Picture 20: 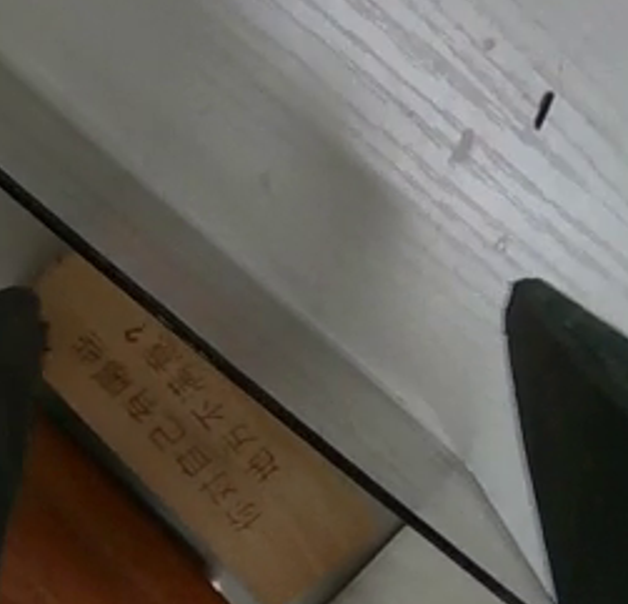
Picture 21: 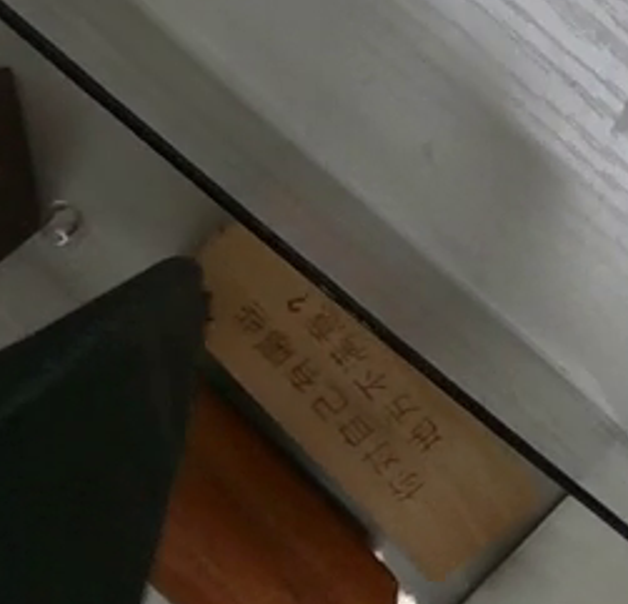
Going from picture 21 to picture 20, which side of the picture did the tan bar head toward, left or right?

left

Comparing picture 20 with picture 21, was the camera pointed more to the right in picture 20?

yes

